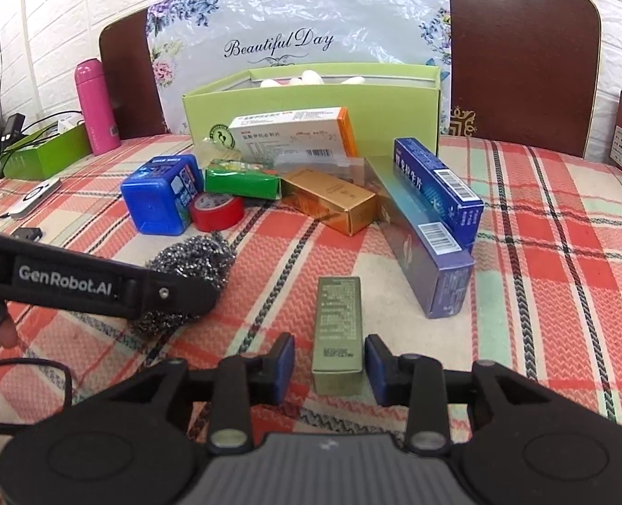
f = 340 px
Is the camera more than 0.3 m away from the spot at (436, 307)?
No.
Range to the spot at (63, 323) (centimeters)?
19.7 cm.
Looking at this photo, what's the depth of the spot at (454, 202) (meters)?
0.180 m.
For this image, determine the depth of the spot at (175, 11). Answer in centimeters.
41.8 cm.
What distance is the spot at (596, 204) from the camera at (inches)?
9.7 in.
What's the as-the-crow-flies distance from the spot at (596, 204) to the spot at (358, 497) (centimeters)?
35.5 cm.
